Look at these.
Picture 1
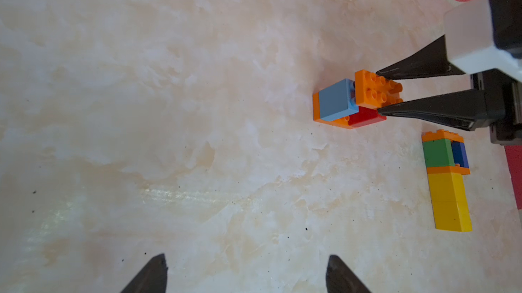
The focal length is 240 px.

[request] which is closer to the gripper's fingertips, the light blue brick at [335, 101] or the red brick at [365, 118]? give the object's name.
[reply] the light blue brick
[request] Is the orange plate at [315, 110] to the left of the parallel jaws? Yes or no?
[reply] no
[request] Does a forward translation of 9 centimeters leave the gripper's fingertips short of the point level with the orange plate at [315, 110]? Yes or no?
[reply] yes
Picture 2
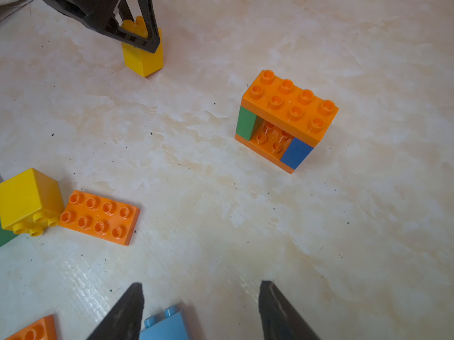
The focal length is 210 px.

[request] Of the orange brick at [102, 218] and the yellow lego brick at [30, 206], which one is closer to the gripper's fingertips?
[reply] the orange brick
